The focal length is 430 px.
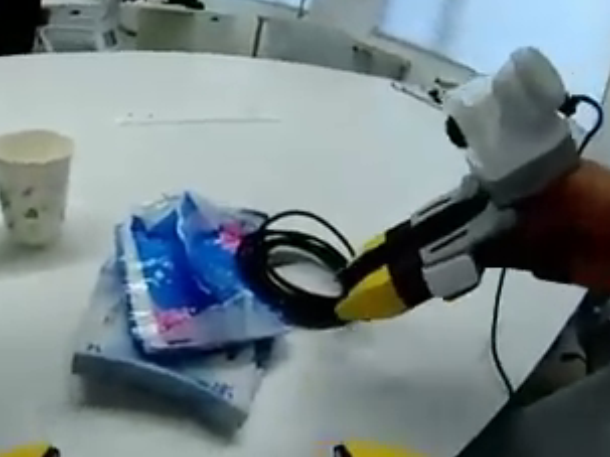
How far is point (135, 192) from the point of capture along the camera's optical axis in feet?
1.333

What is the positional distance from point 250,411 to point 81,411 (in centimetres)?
9.8

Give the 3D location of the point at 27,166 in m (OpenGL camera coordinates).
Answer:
(-0.188, 0.048, -0.247)

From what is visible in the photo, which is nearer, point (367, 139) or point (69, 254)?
point (69, 254)

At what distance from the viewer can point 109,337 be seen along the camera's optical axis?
225 mm

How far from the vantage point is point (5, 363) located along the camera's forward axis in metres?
0.196

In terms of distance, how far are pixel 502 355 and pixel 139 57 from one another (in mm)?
1054

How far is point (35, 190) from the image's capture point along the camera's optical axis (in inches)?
10.27

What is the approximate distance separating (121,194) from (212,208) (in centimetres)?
10.9

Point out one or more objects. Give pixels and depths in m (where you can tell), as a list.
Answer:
- black coiled cable [290,264]
- paper cup [33,184]: 0.258 m
- round white counter [206,107]: 0.713 m
- blue packet [184,302]: 0.264 m

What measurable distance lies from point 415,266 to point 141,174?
0.320m

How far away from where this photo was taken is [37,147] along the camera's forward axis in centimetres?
28.5

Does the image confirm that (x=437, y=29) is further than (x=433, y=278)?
Yes

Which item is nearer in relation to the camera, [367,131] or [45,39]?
[367,131]

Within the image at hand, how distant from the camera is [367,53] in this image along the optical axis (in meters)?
2.568

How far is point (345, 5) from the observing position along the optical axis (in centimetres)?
306.8

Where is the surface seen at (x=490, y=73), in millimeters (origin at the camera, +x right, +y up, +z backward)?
(1226, 974, -2410)

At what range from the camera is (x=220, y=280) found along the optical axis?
26.1 centimetres
